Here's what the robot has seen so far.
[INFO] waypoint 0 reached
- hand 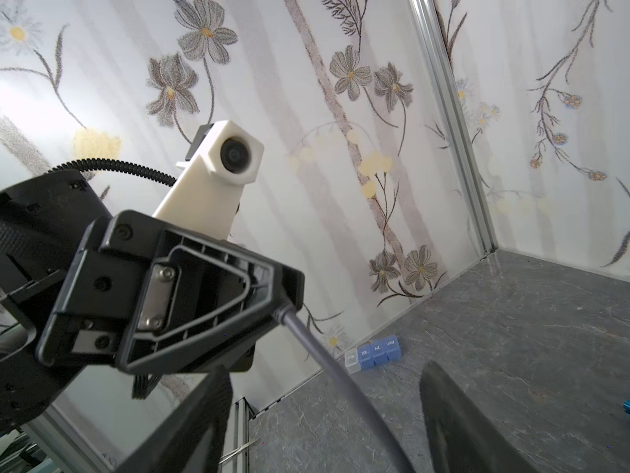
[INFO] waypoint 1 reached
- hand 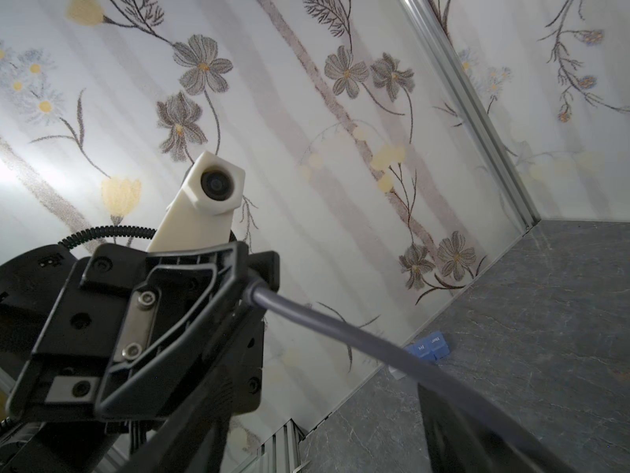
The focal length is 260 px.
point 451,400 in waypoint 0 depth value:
0.071 m
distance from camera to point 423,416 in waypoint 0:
0.076 m
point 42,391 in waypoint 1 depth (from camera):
0.109 m
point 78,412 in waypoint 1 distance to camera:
0.109 m
